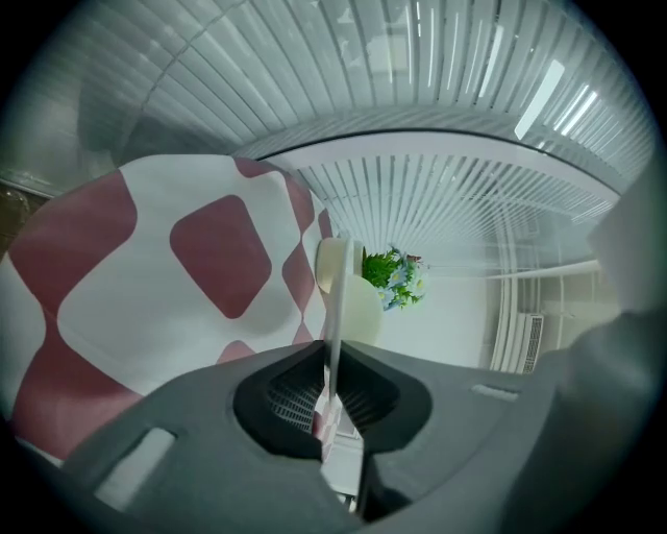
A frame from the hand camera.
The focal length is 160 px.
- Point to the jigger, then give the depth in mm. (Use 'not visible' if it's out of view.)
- not visible
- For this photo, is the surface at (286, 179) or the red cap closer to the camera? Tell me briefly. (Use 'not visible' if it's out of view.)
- not visible
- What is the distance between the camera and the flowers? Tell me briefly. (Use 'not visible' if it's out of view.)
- Depth: 198 mm.
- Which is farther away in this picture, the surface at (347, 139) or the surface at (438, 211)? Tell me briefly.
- the surface at (438, 211)
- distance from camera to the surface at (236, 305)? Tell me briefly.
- About 111 mm.
